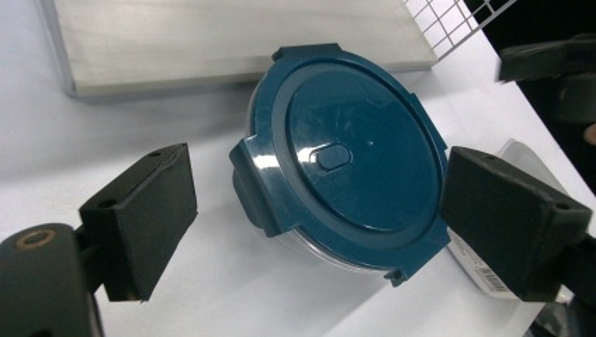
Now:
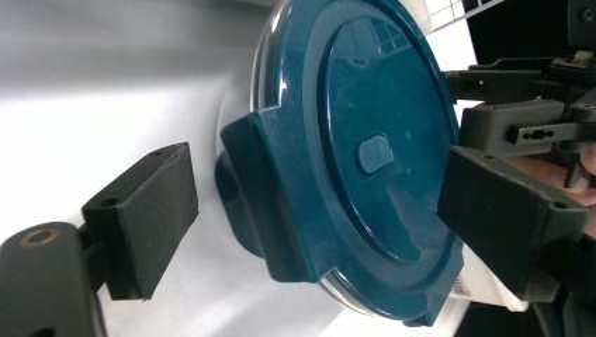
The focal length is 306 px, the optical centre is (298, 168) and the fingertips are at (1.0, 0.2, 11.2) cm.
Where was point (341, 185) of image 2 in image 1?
[306, 177]
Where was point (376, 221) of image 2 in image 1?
[337, 196]
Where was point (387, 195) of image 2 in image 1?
[347, 182]
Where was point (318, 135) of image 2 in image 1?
[286, 148]
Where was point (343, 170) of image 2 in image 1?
[306, 168]
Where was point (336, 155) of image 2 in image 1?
[300, 159]
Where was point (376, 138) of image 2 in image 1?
[334, 146]
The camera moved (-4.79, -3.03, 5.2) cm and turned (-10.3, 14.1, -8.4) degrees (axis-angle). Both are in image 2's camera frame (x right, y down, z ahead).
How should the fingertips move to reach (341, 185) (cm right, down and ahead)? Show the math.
In image 1: (306, 177)
Lens distortion: small
Without the rotation = (306, 177) rotated by (10.3, -14.1, 8.4) degrees = (232, 117)
Disparity in x = 232 − 341 = -109 px
Pixels from centre = 232 − 298 = -66 px
Depth = (focal length × move right − pixels from centre × move ahead) / disparity = (306 × (-4.79) − (-66) × 5.2) / (-109) = (-1465.74 − (-343.2)) / (-109) = -1122.54 / (-109) = 10.3 cm
Right of the camera = (x − centre x) × depth / focal length = (341 − 298) × 10.3 / 306 = 1.4 cm
Down from the camera = (y − centre y) × depth / focal length = (185 − 168) × 10.3 / 306 = 0.6 cm
From the fingertips = (right, down, depth) − fingertips = (1.4, 0.6, 10.3) − (1.0, 0.2, 11.2) = (0.4, 0.4, -0.9) cm
Between the fingers? yes
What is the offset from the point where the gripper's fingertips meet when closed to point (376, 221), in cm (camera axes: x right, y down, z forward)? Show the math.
In image 1: (337, 196)
Lens distortion: small
Without the rotation = (337, 196) rotated by (10.3, -14.1, 8.4) degrees = (261, 141)
Disparity in x = 261 − 376 = -115 px
Pixels from centre = 261 − 298 = -37 px
Depth = (focal length × move right − pixels from centre × move ahead) / disparity = (306 × (-4.79) − (-37) × 5.2) / (-115) = (-1465.74 − (-192.4)) / (-115) = -1273.34 / (-115) = 11.1 cm
Right of the camera = (x − centre x) × depth / focal length = (376 − 298) × 11.1 / 306 = 2.8 cm
Down from the camera = (y − centre y) × depth / focal length = (221 − 168) × 11.1 / 306 = 1.9 cm
From the fingertips = (right, down, depth) − fingertips = (2.8, 1.9, 11.1) − (1.0, 0.2, 11.2) = (1.8, 1.7, -0.1) cm
Between the fingers? maybe
